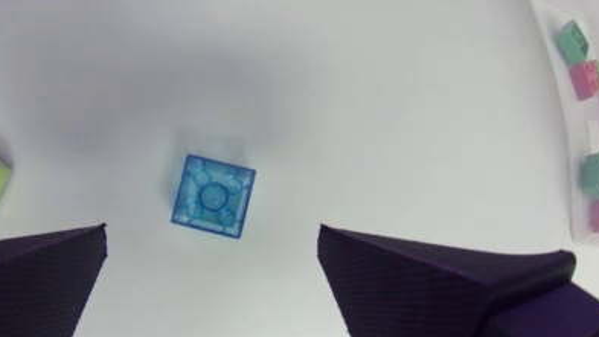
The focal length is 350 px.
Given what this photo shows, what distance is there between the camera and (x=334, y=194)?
184 mm

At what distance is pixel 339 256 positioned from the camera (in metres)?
0.10

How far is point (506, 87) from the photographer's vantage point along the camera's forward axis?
227 mm

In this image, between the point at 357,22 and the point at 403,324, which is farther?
the point at 357,22

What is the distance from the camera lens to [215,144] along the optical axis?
17.2cm

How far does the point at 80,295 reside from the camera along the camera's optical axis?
2.98 inches

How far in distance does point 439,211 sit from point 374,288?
0.451 ft

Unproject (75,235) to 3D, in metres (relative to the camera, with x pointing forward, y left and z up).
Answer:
(0.073, 0.056, -0.018)

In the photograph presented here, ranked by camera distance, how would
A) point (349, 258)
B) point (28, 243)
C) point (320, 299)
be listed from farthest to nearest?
point (320, 299) → point (349, 258) → point (28, 243)

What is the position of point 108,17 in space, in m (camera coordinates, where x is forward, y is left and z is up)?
(0.165, 0.107, 0.089)

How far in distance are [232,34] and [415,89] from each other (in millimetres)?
115

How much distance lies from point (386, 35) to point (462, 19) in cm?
7.8

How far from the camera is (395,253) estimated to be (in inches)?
2.83

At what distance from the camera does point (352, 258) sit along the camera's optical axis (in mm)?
90

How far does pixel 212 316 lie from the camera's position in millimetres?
162

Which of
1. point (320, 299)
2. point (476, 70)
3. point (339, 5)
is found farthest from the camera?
point (476, 70)

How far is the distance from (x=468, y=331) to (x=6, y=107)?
0.23 meters

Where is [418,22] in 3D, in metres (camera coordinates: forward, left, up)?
(0.213, -0.086, 0.096)

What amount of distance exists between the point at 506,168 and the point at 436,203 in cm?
7.2

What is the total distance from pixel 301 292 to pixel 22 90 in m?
0.20

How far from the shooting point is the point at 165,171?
165mm

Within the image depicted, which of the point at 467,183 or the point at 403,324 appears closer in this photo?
the point at 403,324

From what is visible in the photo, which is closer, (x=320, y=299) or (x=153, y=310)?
(x=153, y=310)
